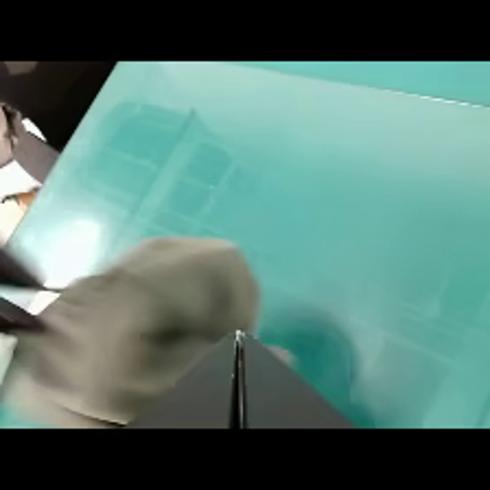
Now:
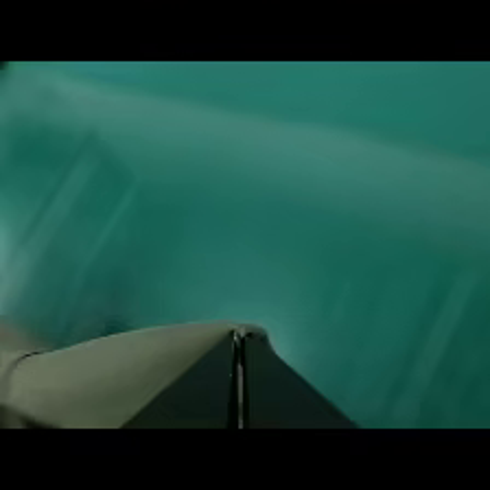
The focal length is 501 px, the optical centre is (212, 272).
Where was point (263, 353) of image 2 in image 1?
on the gripper
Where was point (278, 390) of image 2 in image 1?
on the gripper
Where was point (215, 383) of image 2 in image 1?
on the gripper
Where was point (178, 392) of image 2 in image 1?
on the gripper
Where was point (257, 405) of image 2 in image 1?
on the gripper
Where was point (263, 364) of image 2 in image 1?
on the gripper
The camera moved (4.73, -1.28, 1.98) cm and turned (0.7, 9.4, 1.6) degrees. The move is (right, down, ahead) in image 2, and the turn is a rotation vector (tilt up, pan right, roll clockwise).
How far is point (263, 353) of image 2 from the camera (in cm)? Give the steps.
In image 1: it moves with the camera, so can't triangulate
Estimated depth ~ 14.6 cm
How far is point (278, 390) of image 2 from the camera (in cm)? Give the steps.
In image 1: it moves with the camera, so can't triangulate
Estimated depth ~ 12.0 cm
